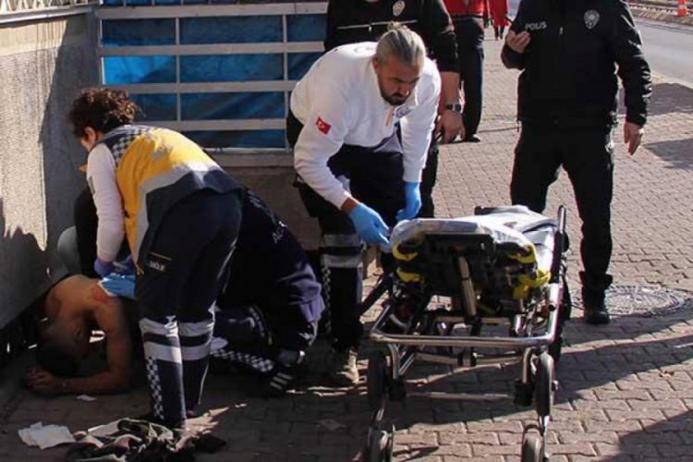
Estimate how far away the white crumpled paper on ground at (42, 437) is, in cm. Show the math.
Endpoints: (21, 440), (69, 429)
Real size ≈ 21.5 cm
Apparent size = sqrt((69 - 21)^2 + (440 - 429)^2) = 49 px
Focal length ≈ 1180 px
Depth = focal length * real size / apparent size = 1180 * 21.5 / 49 = 517.8 cm
